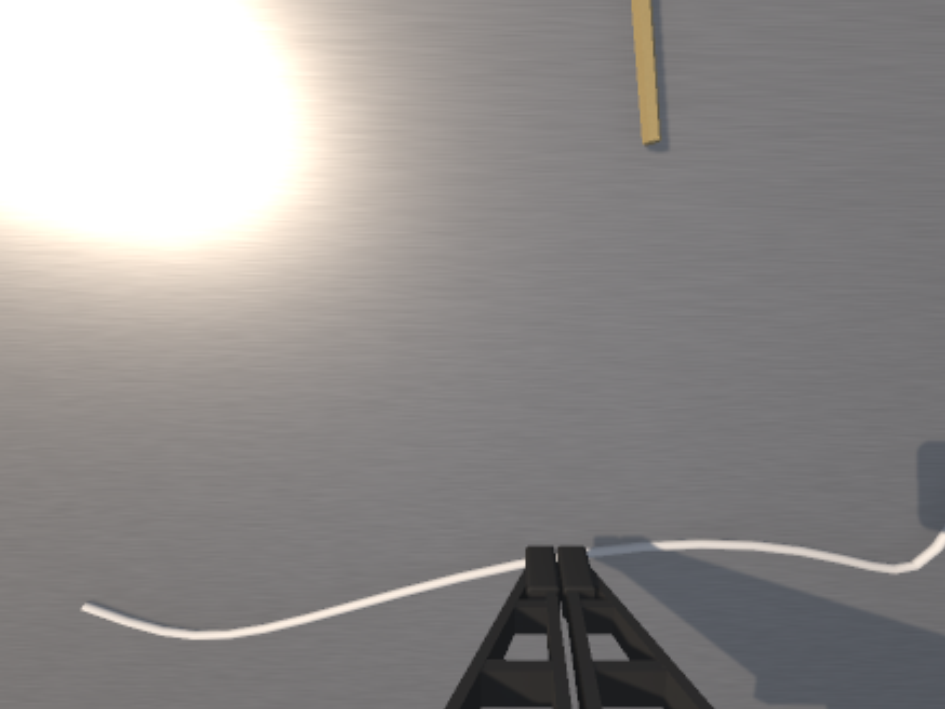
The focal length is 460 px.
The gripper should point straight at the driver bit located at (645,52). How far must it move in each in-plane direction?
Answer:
The offset is 2.0 centimetres to the right and 12.4 centimetres up.
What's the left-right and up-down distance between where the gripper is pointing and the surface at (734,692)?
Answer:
6.8 centimetres to the right and 7.1 centimetres down.
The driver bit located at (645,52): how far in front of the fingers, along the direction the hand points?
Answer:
1.6 centimetres from the fingertips.
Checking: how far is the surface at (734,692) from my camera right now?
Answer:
Looks like 16.6 centimetres.
